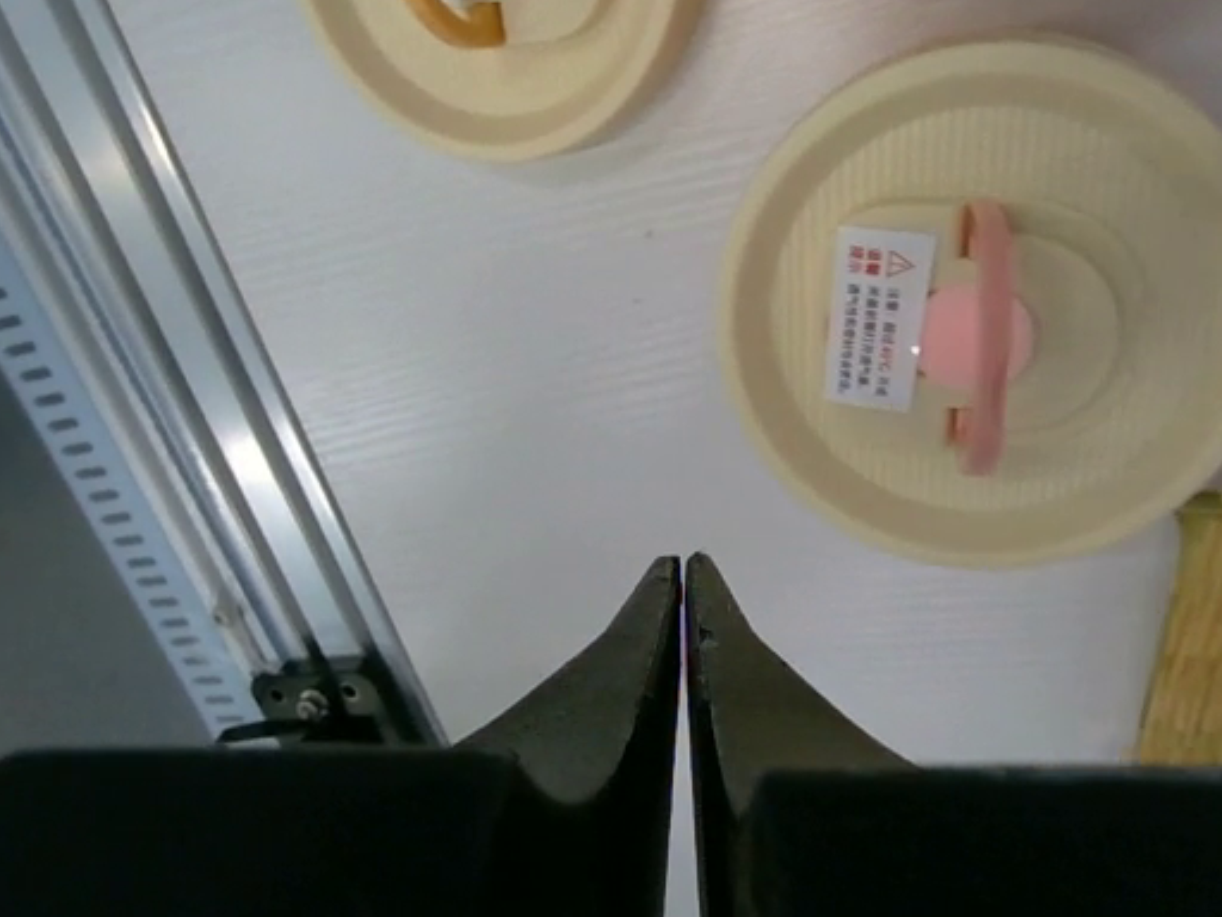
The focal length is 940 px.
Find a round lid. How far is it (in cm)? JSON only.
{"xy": [1070, 225], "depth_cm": 18.6}
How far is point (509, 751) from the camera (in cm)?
7.5
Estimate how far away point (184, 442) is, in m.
0.365
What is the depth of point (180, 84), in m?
0.299
